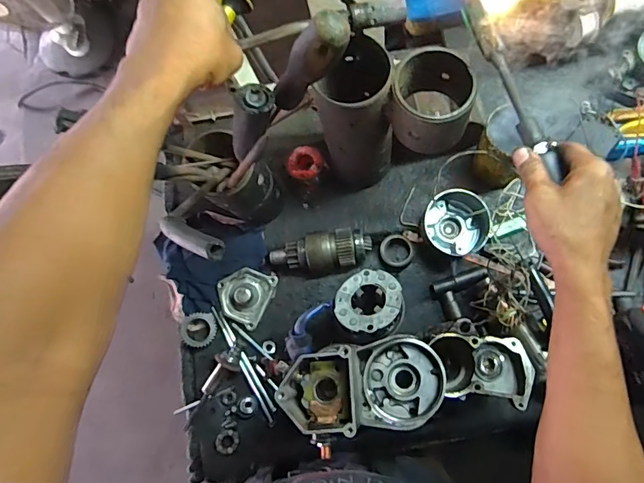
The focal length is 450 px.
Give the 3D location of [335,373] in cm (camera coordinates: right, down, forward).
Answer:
(1.6, 13.1, 45.3)

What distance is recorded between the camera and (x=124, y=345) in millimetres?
1473

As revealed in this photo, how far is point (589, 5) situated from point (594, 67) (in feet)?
0.31

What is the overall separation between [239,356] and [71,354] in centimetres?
39.3

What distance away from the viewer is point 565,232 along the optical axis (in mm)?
354

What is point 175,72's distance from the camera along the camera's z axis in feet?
1.18

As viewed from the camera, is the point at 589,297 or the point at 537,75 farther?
the point at 537,75

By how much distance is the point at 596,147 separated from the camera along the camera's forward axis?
0.59 m

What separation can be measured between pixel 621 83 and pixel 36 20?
198.7 centimetres

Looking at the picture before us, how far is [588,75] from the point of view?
0.65m

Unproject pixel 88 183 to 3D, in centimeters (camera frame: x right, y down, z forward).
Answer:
(-14.4, -3.7, 30.3)

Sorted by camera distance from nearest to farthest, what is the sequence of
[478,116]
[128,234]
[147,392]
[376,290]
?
[128,234] < [376,290] < [478,116] < [147,392]

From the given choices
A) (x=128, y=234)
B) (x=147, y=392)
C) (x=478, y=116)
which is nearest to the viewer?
(x=128, y=234)

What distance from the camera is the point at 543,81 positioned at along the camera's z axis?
2.239 ft

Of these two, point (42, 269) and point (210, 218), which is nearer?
point (42, 269)

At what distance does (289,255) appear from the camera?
0.65m

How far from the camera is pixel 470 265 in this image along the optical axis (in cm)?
63.7

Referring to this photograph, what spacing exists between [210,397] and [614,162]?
2.120 feet

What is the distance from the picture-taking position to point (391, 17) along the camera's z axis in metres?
0.46

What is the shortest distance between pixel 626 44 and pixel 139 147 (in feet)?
2.22

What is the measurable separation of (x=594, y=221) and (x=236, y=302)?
0.47 m

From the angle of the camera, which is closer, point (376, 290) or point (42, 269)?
point (42, 269)

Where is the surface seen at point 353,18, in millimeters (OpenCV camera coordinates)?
(33, -225, 451)
